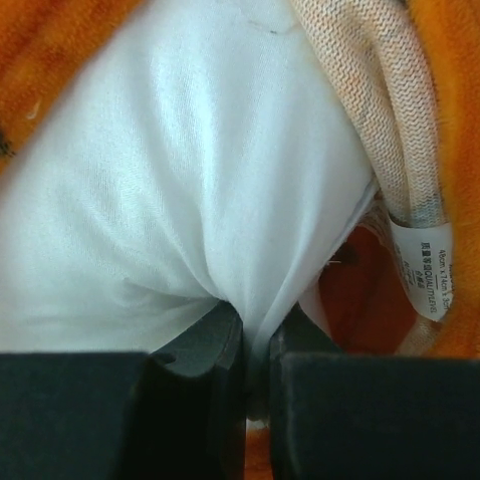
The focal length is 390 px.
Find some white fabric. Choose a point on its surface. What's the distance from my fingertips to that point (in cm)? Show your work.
Where the fingertips would meet: pixel (263, 287), depth ≈ 14.9 cm
White fabric: pixel (197, 174), depth ≈ 9.9 cm
Ahead = object depth - fingertip depth = 9.9 - 14.9 = -5.0 cm
Right of the fingertips ≈ -1.5 cm
Down from the fingertips ≈ -3.5 cm
Total distance = √(ahead² + right² + down²) = √((-5.0)² + (-1.5)² + (-3.5)²) = 6.3 cm
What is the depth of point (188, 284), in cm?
11.2
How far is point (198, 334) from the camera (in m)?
0.09
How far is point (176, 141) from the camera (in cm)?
10.0
